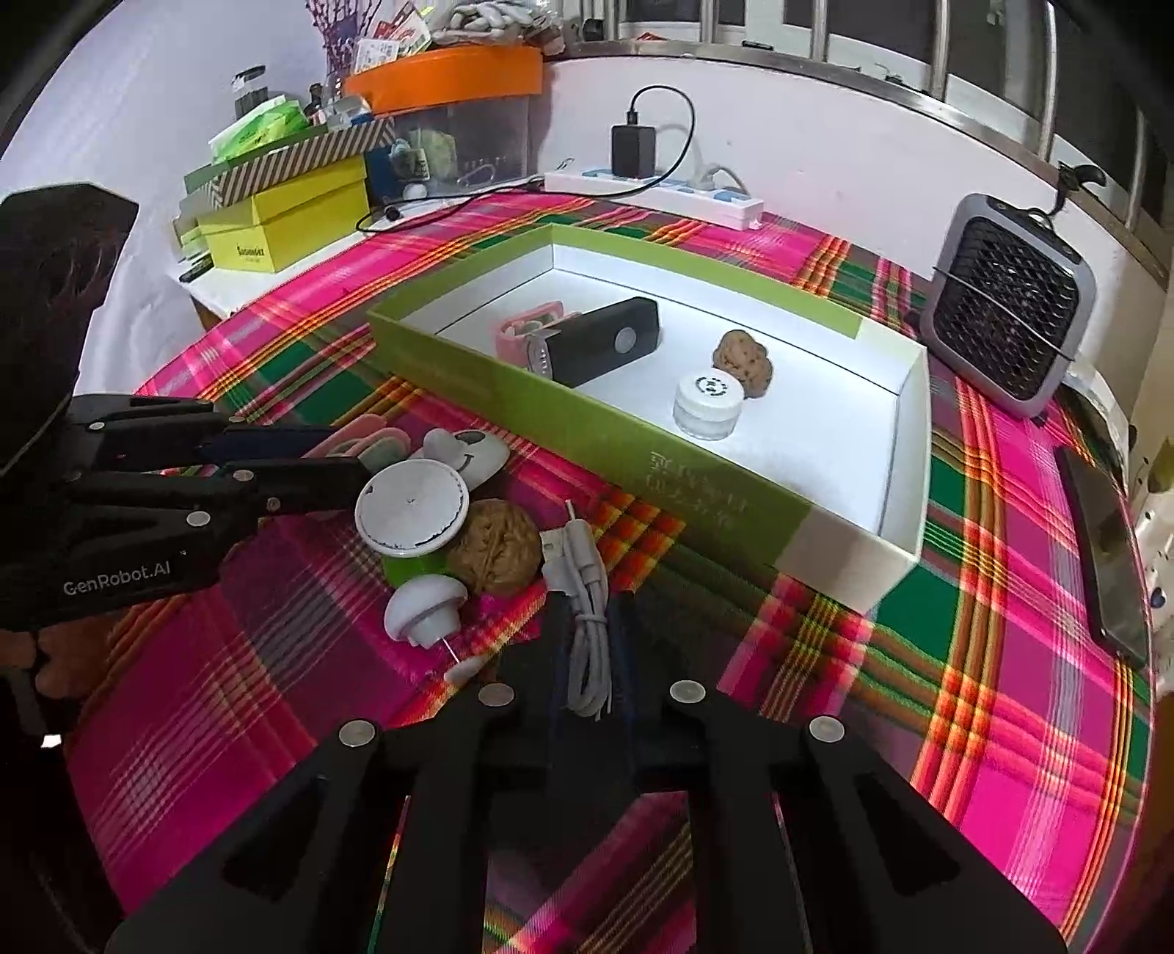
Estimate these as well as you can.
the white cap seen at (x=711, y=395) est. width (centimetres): 2.6
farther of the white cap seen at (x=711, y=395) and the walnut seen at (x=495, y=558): white cap
